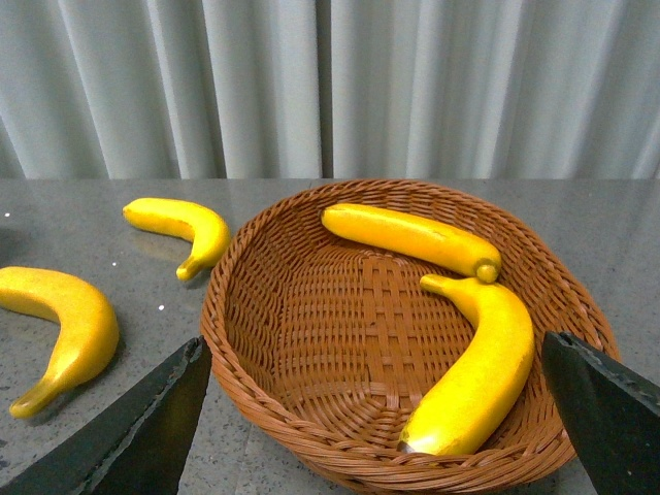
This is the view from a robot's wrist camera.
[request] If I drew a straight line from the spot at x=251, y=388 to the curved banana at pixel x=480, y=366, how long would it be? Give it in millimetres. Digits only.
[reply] 133
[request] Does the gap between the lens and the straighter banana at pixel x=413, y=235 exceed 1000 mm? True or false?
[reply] false
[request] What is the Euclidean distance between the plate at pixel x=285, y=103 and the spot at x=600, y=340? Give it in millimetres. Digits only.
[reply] not in view
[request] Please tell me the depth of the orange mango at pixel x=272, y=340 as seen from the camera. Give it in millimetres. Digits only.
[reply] no orange mango visible
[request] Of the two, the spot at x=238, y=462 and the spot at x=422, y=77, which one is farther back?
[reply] spot at x=422, y=77
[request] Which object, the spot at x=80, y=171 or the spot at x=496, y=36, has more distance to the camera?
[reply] spot at x=80, y=171
